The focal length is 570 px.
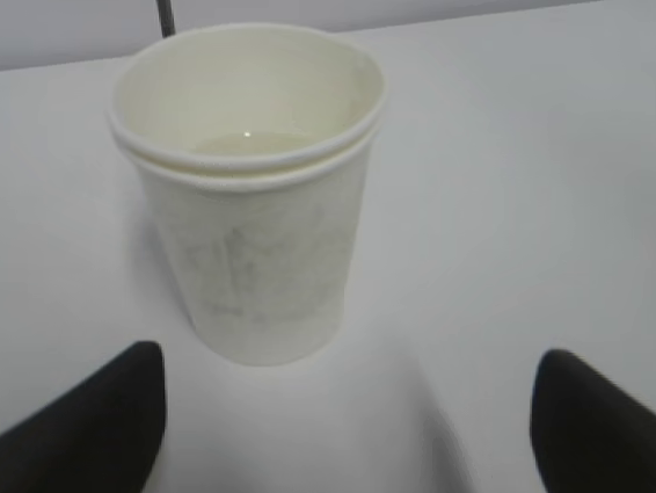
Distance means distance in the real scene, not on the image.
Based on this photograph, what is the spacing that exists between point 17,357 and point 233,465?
0.258 ft

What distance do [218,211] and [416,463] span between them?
0.287 feet

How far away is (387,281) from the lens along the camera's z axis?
0.681ft

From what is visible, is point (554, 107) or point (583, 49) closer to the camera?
point (554, 107)

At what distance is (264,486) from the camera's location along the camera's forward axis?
0.152 metres

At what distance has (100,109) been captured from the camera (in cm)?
29.9

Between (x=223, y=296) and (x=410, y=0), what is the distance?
317 mm

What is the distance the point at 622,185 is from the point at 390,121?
0.115 metres

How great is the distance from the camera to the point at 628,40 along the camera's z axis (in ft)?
1.253

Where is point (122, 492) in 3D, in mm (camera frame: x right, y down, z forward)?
(-36, 43, 103)

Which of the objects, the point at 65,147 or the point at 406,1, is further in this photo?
the point at 406,1

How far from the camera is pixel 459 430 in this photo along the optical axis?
16.4 centimetres

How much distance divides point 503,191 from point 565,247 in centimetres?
4.0

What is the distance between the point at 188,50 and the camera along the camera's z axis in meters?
0.166

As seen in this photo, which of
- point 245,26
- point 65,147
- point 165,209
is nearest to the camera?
point 165,209

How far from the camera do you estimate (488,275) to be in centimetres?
21.1

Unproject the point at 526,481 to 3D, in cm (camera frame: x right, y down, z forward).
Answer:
(5.3, 6.2, 15.3)

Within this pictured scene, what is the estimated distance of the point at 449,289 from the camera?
205 millimetres

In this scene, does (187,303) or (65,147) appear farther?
(65,147)

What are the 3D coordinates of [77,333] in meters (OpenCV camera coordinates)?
(-0.081, 0.028, 0.189)

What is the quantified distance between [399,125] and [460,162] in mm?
42

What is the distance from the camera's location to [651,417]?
0.298ft

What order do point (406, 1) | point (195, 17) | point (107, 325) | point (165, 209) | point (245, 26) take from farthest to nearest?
point (406, 1) > point (195, 17) > point (107, 325) > point (245, 26) > point (165, 209)
